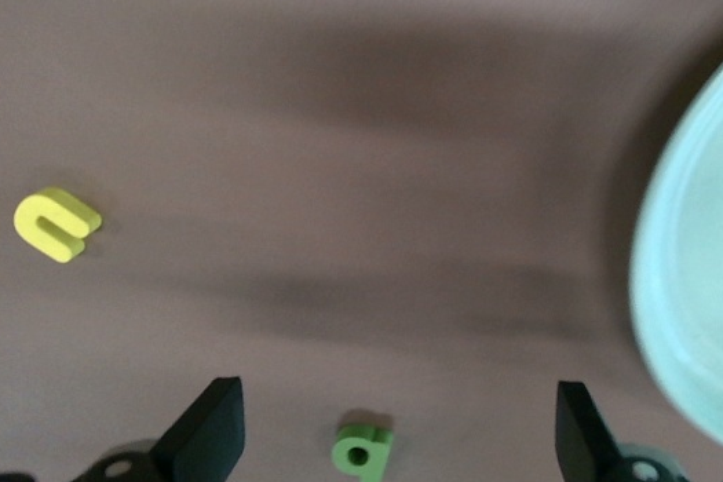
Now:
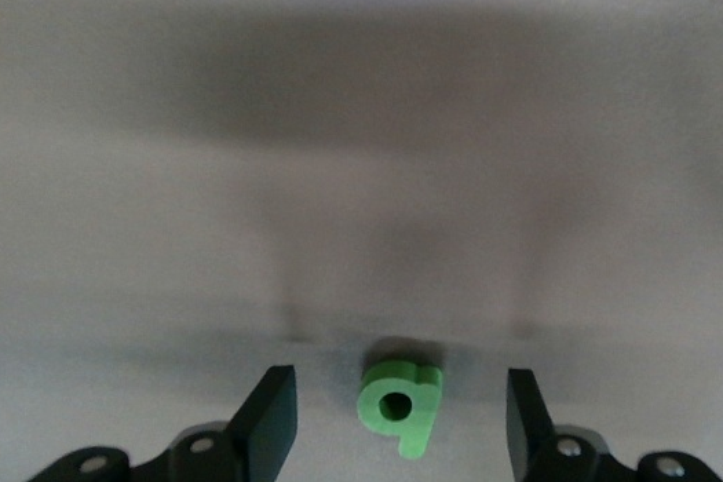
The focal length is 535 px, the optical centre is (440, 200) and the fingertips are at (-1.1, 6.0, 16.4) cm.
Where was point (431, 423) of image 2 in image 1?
[383, 469]
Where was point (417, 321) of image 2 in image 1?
[376, 401]
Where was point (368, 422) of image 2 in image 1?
[339, 464]
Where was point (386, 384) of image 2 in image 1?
[352, 441]
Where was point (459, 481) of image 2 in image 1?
out of view
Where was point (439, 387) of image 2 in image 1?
[389, 445]
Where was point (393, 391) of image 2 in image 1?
[356, 446]
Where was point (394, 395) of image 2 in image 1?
[357, 449]
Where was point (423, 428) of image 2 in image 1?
[377, 472]
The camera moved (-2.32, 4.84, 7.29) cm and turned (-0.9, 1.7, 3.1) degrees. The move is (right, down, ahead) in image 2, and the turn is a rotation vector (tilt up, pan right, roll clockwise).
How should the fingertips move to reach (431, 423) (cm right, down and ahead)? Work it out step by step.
Same point in image 1: (383, 469)
Lens distortion: small
With the camera's turn undone = (383, 469) rotated by (0.9, -1.7, -3.1) degrees = (382, 462)
Shift in x = 382 - 431 = -49 px
Pixels from centre = 382 - 440 = -58 px
Depth = (focal length × move right - pixels from centre × move ahead) / shift = (535 × (-2.32) - (-58) × 7.29) / (-49) = (-1241.2 - (-422.82)) / (-49) = -818.38 / (-49) = 16.7 cm
Right of the camera = (x - centre x) × depth / focal length = (431 - 440) × 16.7 / 535 = -0.3 cm
Down from the camera = (y - centre y) × depth / focal length = (423 - 200) × 16.7 / 535 = 7.0 cm
From the fingertips = (right, down, depth) - fingertips = (-0.3, 7.0, 16.7) - (-1.1, 6.0, 16.4) = (0.8, 1.0, 0.3) cm
Between the fingers? maybe
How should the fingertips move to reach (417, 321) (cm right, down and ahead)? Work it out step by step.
Same point in image 1: (376, 401)
Lens distortion: small
With the camera's turn undone = (376, 401) rotated by (0.9, -1.7, -3.1) degrees = (371, 396)
Shift in y = 396 - 321 = 75 px
Pixels from centre = 396 - 200 = 196 px
Depth = (focal length × move down - pixels from centre × move ahead) / shift = (535 × 4.84 - 196 × 7.29) / 75 = (2589.4 - 1428.84) / 75 = 1160.56 / 75 = 15.5 cm
Right of the camera = (x - centre x) × depth / focal length = (417 - 440) × 15.5 / 535 = -0.7 cm
Down from the camera = (y - centre y) × depth / focal length = (321 - 200) × 15.5 / 535 = 3.5 cm
From the fingertips = (right, down, depth) - fingertips = (-0.7, 3.5, 15.5) - (-1.1, 6.0, 16.4) = (0.4, -2.5, -0.9) cm
Between the fingers? no
